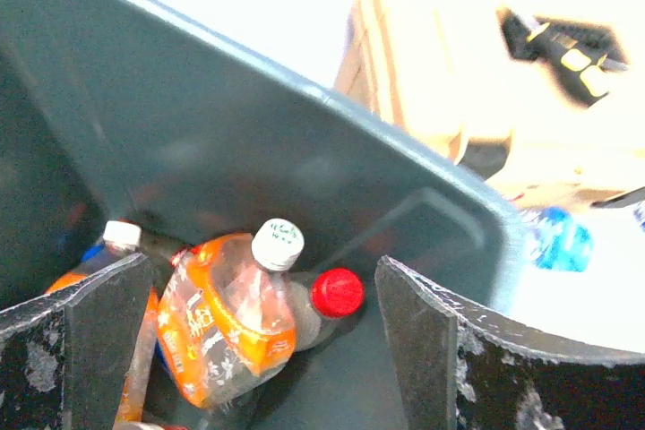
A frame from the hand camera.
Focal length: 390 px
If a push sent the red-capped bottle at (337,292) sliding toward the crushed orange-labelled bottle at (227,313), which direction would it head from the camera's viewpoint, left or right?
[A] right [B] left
[B] left

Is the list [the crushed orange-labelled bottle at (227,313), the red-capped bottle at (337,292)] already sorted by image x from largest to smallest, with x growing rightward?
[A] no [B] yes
[A] no

